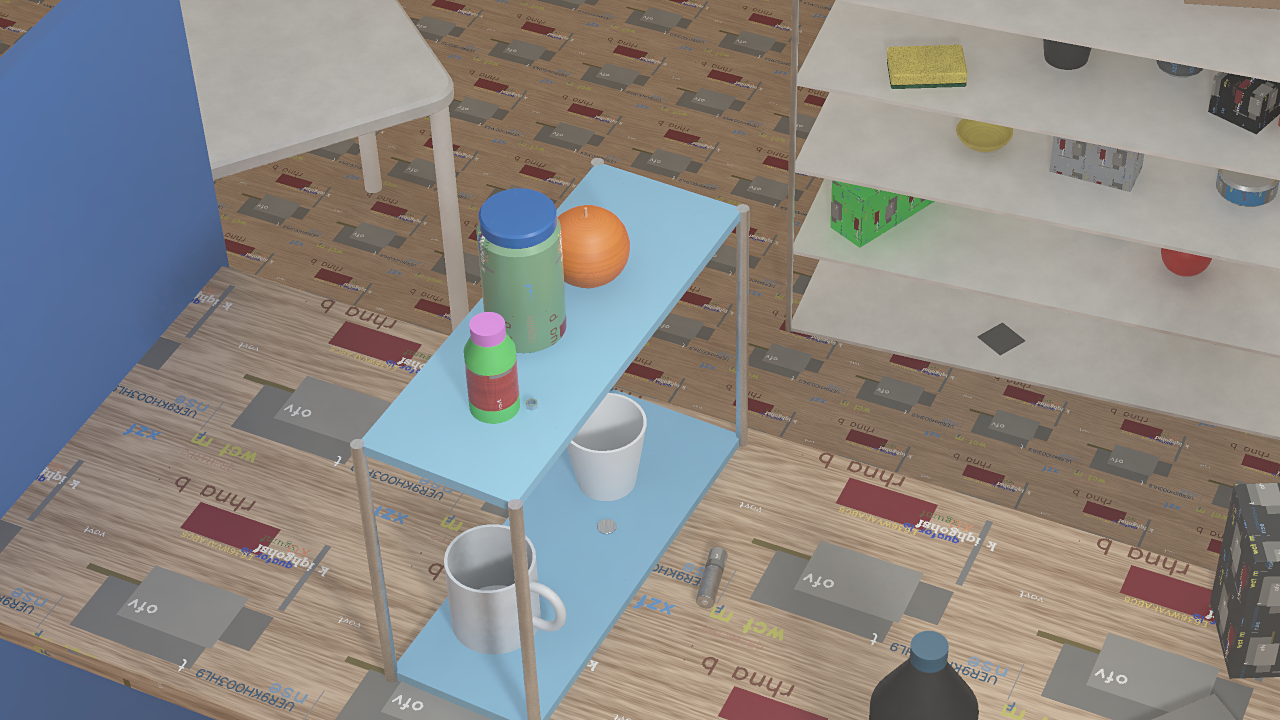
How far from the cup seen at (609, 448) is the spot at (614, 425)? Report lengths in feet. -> around 0.1 ft
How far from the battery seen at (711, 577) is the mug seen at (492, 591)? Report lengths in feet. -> around 0.8 ft
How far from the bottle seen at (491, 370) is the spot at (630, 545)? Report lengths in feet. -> around 1.3 ft
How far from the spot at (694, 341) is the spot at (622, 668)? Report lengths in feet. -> around 4.7 ft
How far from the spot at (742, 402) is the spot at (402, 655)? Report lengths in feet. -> around 1.4 ft
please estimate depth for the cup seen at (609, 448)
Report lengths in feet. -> around 8.2 ft
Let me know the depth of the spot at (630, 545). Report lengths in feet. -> around 8.0 ft
